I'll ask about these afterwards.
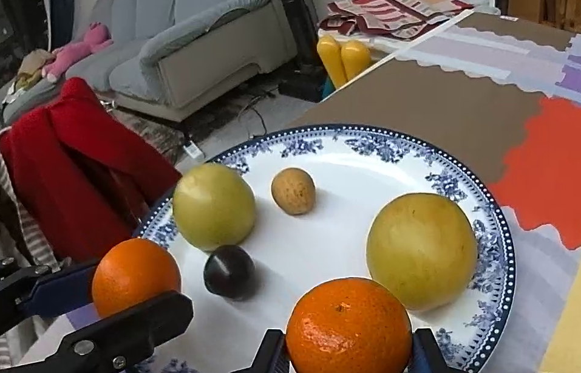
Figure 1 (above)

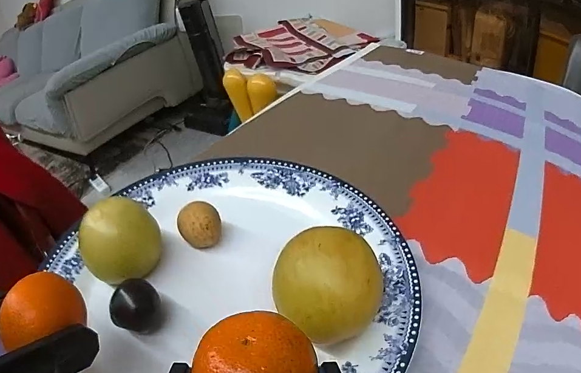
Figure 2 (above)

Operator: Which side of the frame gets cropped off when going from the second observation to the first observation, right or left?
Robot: Right
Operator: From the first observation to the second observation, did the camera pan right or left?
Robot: Right
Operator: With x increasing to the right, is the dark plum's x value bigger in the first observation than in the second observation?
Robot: Yes
